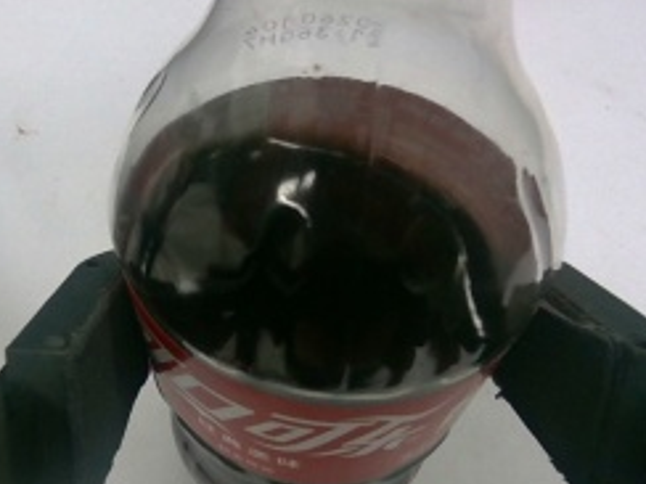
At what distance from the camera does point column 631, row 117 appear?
Roughly 269 millimetres.
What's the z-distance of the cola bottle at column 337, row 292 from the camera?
Depth: 68 millimetres.
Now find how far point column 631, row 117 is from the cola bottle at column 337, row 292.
Approximately 249 millimetres.
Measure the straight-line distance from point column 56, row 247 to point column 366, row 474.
Looks like 180 millimetres.
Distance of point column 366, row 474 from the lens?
I'd estimate 90 millimetres.
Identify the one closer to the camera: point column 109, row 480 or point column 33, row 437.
It's point column 33, row 437.
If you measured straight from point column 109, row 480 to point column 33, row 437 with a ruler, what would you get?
approx 120 millimetres
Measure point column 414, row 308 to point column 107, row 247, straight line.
183 millimetres or so.
